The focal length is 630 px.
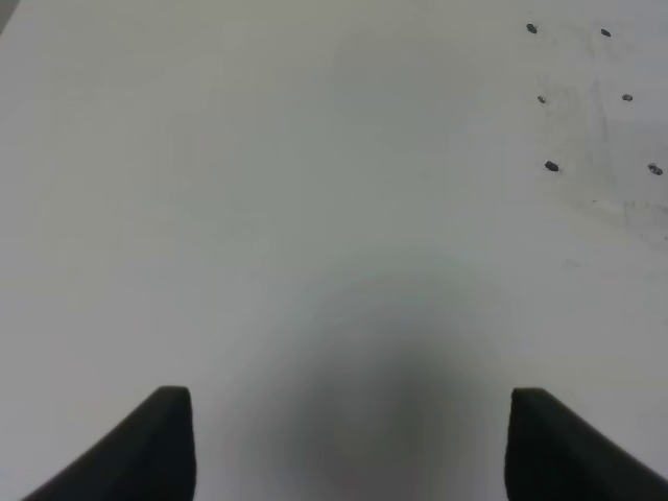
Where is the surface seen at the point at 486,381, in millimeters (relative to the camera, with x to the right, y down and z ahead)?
(78, 68, 322)

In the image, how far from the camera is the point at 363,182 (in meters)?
0.39

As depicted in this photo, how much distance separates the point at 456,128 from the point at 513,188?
0.186 ft

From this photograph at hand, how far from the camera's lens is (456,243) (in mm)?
367

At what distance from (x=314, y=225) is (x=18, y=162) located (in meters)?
0.17

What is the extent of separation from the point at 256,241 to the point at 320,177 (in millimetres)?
61

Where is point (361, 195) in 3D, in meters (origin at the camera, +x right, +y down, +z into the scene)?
(0.017, -0.030, 0.379)

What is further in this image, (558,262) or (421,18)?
(421,18)

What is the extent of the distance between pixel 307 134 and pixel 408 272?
0.12m

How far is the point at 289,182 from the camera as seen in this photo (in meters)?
0.38

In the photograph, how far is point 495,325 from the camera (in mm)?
340

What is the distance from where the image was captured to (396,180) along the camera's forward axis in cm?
38.9

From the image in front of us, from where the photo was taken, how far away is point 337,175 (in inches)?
15.17

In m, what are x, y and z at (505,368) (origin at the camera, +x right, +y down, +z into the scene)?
(0.089, 0.063, 0.327)

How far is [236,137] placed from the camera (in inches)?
15.51

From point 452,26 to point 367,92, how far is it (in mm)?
104

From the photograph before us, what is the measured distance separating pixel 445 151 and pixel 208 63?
6.68 inches

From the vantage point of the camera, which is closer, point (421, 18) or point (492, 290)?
point (492, 290)

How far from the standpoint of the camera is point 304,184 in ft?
1.24

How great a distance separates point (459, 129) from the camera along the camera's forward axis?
0.42 meters
